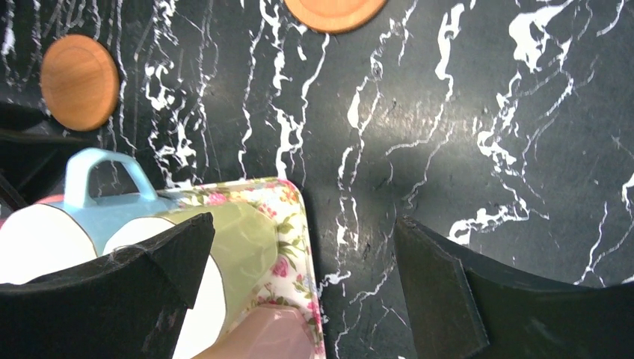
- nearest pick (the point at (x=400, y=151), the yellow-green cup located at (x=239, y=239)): yellow-green cup located at (x=239, y=239)
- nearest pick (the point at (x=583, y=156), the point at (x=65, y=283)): point at (x=65, y=283)
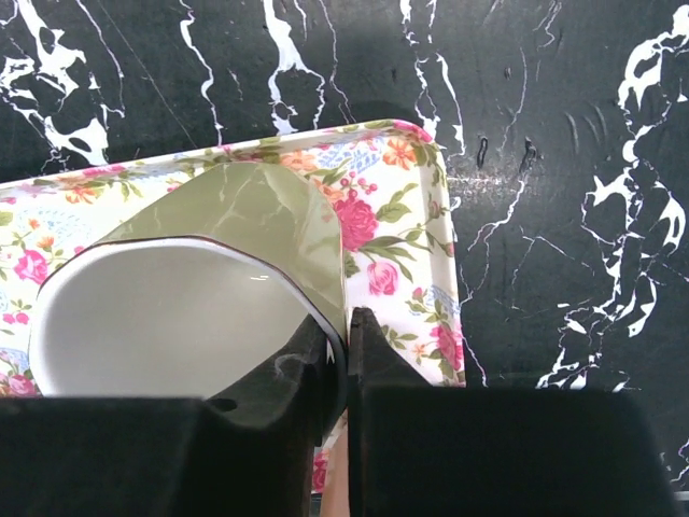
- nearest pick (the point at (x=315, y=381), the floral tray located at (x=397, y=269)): point at (x=315, y=381)
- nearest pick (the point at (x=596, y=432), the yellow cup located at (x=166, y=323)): point at (x=596, y=432)
